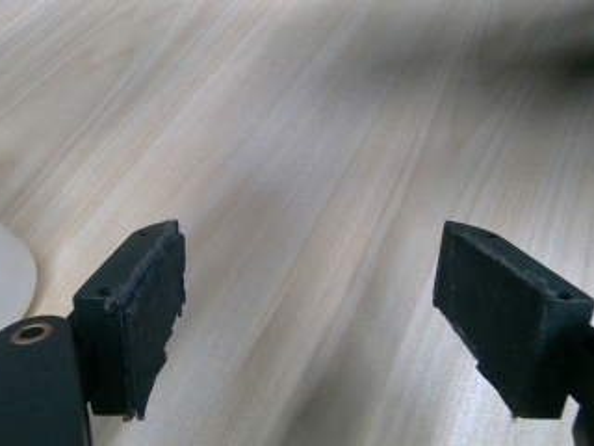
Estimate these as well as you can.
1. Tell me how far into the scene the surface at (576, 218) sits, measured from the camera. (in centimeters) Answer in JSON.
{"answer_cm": 16.0}
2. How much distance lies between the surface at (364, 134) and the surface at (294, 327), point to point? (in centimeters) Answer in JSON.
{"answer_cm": 9.0}
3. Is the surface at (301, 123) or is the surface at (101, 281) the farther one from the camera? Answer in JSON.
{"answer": "surface at (301, 123)"}
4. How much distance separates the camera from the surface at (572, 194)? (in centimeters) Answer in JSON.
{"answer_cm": 16.5}
